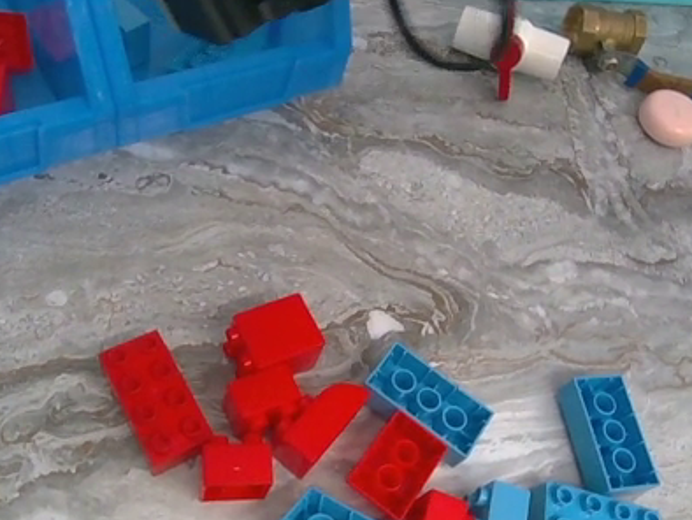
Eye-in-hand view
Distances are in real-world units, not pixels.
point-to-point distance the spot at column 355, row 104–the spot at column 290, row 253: 137 mm
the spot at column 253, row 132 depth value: 454 mm
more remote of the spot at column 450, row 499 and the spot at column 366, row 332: the spot at column 366, row 332
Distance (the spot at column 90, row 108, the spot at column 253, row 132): 119 mm
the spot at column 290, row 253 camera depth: 410 mm
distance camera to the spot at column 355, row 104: 490 mm
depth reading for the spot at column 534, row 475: 370 mm
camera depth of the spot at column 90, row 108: 361 mm
